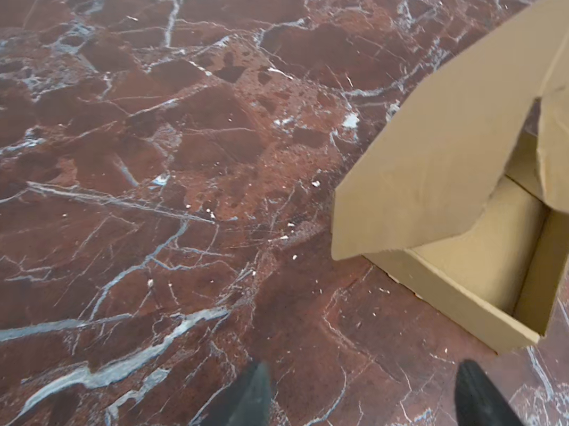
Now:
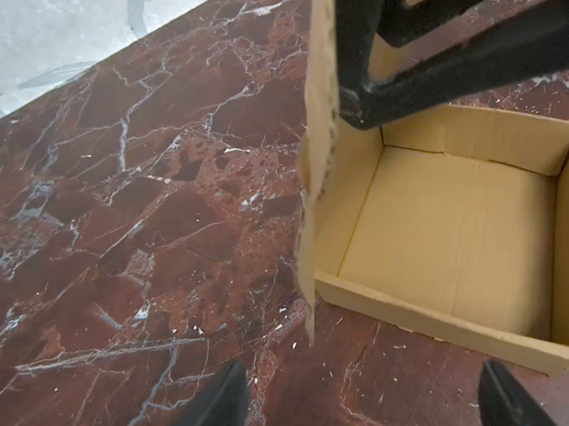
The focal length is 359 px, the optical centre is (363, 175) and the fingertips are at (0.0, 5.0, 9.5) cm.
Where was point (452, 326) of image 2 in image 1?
[441, 285]
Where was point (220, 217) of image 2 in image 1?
[251, 125]
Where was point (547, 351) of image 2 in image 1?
[514, 327]
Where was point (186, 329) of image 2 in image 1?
[199, 209]
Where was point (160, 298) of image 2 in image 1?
[180, 174]
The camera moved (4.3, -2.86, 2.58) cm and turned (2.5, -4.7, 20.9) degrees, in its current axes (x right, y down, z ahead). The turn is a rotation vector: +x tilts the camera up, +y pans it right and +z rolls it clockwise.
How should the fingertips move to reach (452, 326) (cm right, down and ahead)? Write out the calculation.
Match in image 1: (441, 285)
Lens distortion: small
Corrected for the turn = (441, 285) rotated by (-2.5, 4.7, -20.9) degrees = (512, 263)
Parallax in y = 263 − 326 = -63 px
Pixels from centre = 263 − 175 = 88 px
Depth = (focal length × move down − pixels from centre × move ahead) ÷ parallax = (359 × (-2.86) − 88 × 2.58) ÷ (-63) = (-1026.74 − 227.04) ÷ (-63) = -1253.78 ÷ (-63) = 19.9 cm
Right of the camera ≈ 5.0 cm
Down from the camera ≈ 7.9 cm
From the fingertips = (right, down, depth) − fingertips = (5.0, 7.9, 19.9) − (0.0, 5.0, 9.5) = (5.0, 2.9, 10.4) cm
Would the fingertips close on that exact spot? no
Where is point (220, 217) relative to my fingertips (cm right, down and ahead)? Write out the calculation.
Match in image 1: (251, 125)
Lens distortion: small
Corrected for the turn = (251, 125) rotated by (-2.5, 4.7, -20.9) degrees = (275, 178)
Parallax in x = 275 − 220 = 55 px
Pixels from centre = 275 − 363 = -88 px
Depth = (focal length × move right − pixels from centre × move ahead) ÷ parallax = (359 × 4.3 − (-88) × 2.58) ÷ 55 = (1543.7 − (-227.04)) ÷ 55 = 1770.74 ÷ 55 = 32.2 cm
Right of the camera ≈ -12.9 cm
Down from the camera ≈ 3.5 cm
From the fingertips = (right, down, depth) − fingertips = (-12.9, 3.5, 32.2) − (0.0, 5.0, 9.5) = (-12.9, -1.5, 22.7) cm
Would the fingertips close on that exact spot? no
